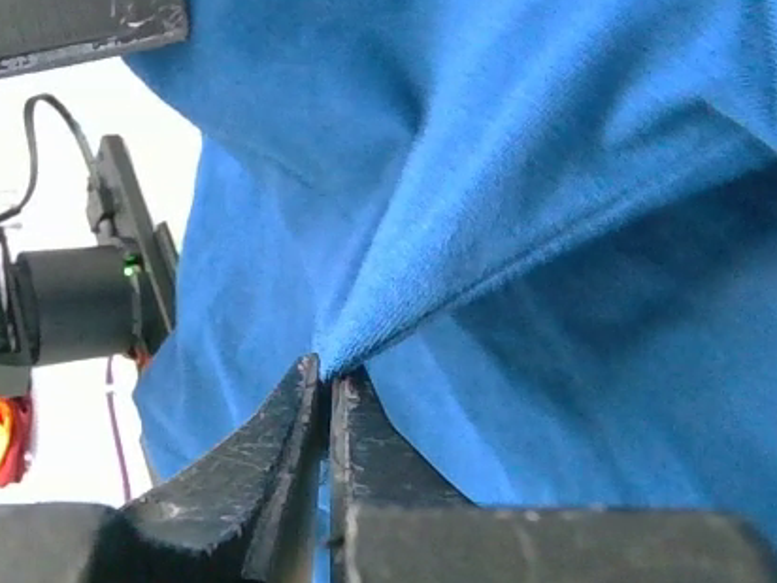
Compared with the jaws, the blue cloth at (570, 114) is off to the right.
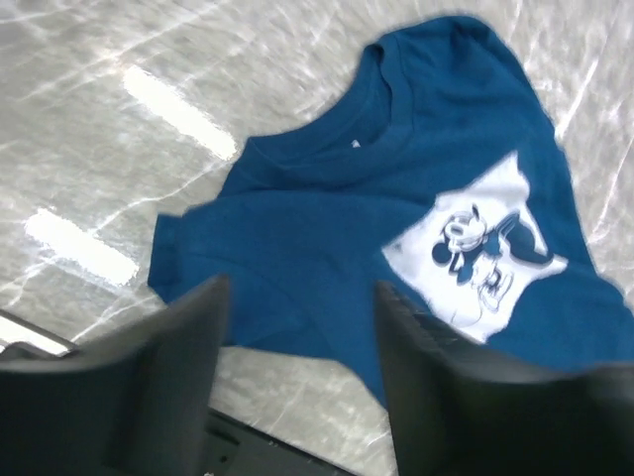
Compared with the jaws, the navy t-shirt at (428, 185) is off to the right.
